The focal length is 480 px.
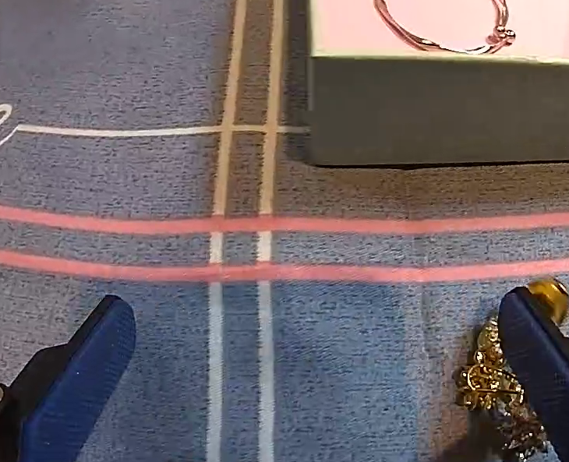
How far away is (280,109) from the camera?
14.4cm

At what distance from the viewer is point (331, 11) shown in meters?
0.155

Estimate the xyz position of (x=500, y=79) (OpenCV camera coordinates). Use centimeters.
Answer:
(4.8, -3.3, 9.4)

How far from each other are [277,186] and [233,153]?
0.056ft

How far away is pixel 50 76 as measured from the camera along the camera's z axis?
0.151 m

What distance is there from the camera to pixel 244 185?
13.6cm

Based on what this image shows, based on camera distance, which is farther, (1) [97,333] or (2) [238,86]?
(2) [238,86]

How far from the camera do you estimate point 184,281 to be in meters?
0.129

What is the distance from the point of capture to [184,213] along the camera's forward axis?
135 mm

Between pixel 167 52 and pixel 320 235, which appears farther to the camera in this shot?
pixel 167 52

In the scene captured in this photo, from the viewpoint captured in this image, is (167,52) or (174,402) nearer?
(174,402)

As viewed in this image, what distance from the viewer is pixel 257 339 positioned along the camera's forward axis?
12.3 cm

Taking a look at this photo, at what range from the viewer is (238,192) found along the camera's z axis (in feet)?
0.445

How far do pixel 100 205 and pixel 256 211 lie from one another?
0.048m

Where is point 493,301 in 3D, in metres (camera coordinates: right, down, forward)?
(0.057, 0.021, 0.123)

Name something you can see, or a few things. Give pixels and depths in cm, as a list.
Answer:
- brooch (496, 385): 11.4 cm

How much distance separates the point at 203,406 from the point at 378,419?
44 mm

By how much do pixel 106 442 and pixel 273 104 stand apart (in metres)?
0.111
